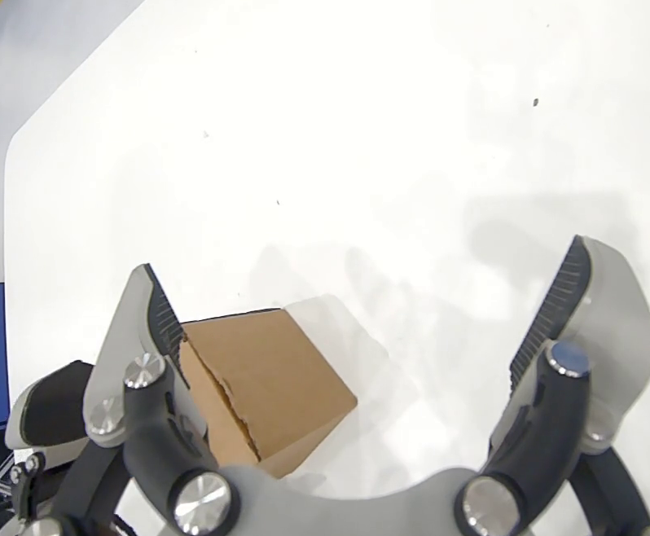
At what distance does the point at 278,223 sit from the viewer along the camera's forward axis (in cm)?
27.5

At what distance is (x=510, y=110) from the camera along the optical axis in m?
0.185

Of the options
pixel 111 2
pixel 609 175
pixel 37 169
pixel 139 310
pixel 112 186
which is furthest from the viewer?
pixel 111 2

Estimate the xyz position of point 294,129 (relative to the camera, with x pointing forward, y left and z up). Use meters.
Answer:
(0.269, 0.017, 0.095)

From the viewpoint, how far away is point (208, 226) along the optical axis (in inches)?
12.69

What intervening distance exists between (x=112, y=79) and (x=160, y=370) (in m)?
0.455

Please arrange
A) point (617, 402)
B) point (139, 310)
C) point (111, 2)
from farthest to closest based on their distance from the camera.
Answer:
point (111, 2)
point (139, 310)
point (617, 402)

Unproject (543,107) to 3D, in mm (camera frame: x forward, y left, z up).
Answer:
(176, -105, 75)

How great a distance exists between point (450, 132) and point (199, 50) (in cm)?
24.7

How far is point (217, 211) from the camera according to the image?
31.6cm

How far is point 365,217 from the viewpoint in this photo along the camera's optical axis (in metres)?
0.234

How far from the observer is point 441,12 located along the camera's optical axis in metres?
0.205

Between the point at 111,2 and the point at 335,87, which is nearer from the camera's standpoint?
the point at 335,87

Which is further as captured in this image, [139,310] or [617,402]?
[139,310]

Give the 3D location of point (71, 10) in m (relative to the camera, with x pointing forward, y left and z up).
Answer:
(2.165, 1.457, 1.480)

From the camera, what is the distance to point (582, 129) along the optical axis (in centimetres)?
16.7

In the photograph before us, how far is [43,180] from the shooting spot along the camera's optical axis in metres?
0.536

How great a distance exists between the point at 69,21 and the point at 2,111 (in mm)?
1181

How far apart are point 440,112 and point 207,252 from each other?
0.207m

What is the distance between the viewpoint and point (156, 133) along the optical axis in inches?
14.59

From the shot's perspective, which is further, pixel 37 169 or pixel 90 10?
pixel 90 10

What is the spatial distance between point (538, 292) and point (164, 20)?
40.0 cm

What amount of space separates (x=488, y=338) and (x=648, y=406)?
6.7cm
